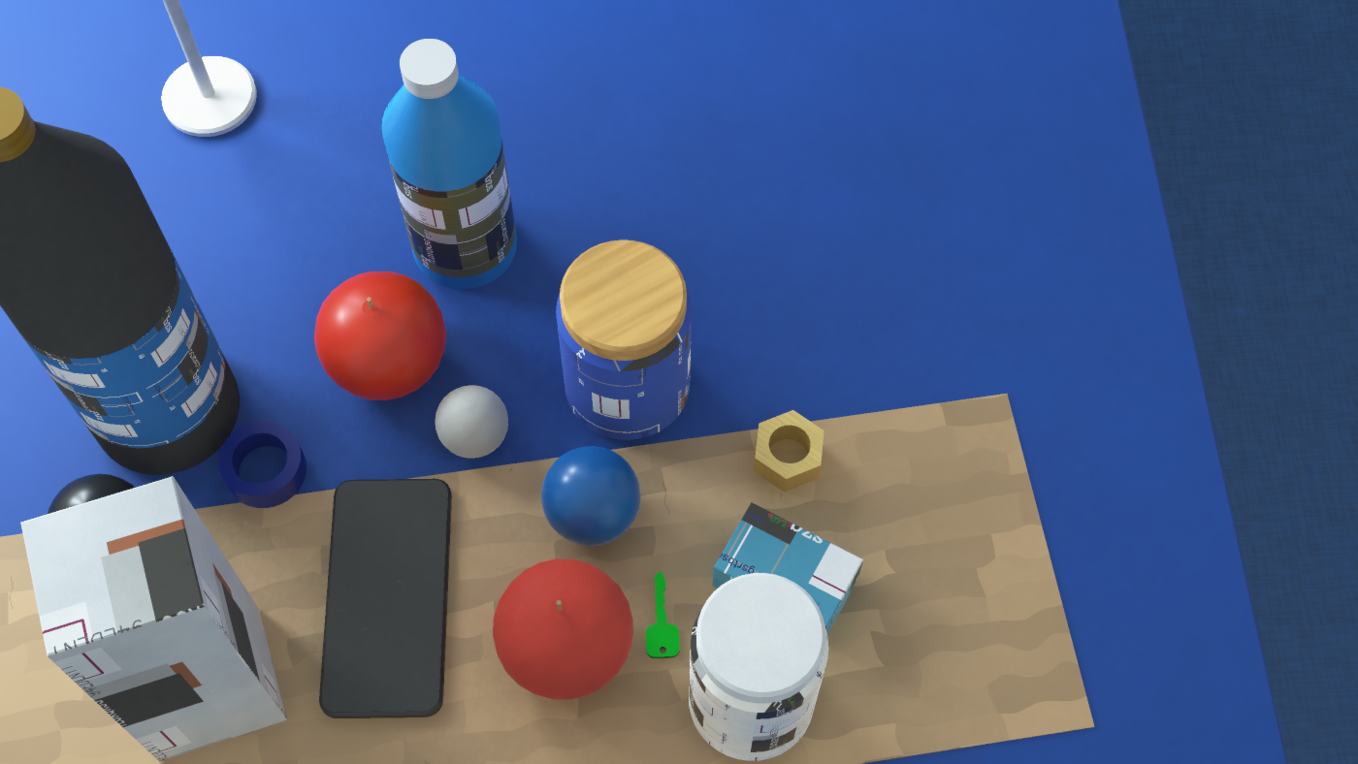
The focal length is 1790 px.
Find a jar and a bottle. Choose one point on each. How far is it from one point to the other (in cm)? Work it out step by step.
Jar: at (625, 339), depth ≈ 96.4 cm
Bottle: at (449, 170), depth ≈ 99.1 cm
Gap in the image plane ≈ 13.6 cm
Depth gap = 99.1 - 96.4 = 2.7 cm
Distance = √(gap in the image plane² + depth gap²) = √(13.6² + 2.7²) = 13.9 cm
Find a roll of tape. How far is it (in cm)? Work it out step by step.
Position in the image: (250, 442)
Edge pixels: (243, 425), (281, 503)
Size in the image = √((281 - 243)² + (503 - 425)²) = 87 px
Physical size ≈ 5.2 cm
Distance from the camera = focal length · physical size / size in the image = 1790 · 5.2 / 87 = 107.0 cm
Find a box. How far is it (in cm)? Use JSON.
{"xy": [152, 620], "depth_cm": 81.1}
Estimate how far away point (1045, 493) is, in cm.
105.6
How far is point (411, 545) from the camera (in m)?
1.029
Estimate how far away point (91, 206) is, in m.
0.843
